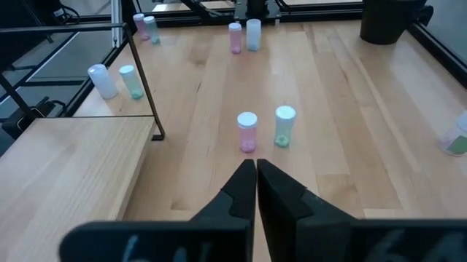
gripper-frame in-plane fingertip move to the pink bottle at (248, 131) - right 0.9 centimeters; down 5.6 centimeters
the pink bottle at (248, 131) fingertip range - 20.9 centimeters
